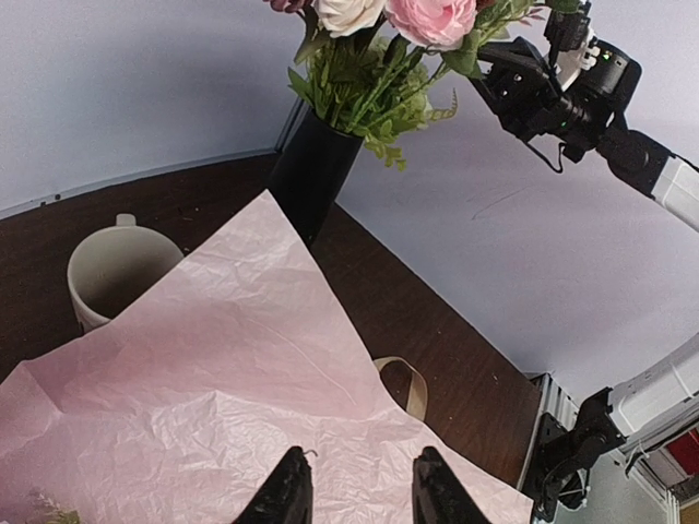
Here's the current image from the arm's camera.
- Suppose a calibration error shifted a marker from the beige ribbon at pixel (416, 408) to the black vase at pixel (311, 169). In which direction is the shift, right or left?
- Left.
- If a gripper meant to grasp the leftmost of the beige ribbon at pixel (416, 408) or the black vase at pixel (311, 169) in the image slipped onto the other one, which did it end up grasping?
- The beige ribbon.
- A horizontal line sweeps down the photo from the top edge. Which of the black vase at pixel (311, 169) or the beige ribbon at pixel (416, 408) does it touch first?
- The black vase.
